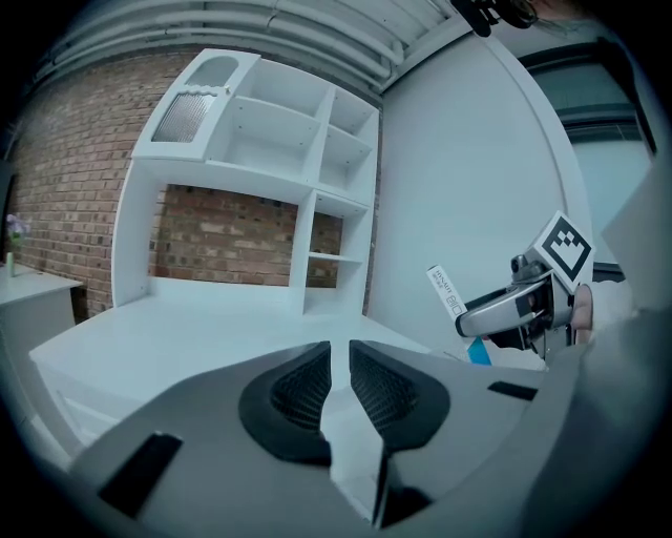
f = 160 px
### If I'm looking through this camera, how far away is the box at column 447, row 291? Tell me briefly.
About 5.9 in from the camera.

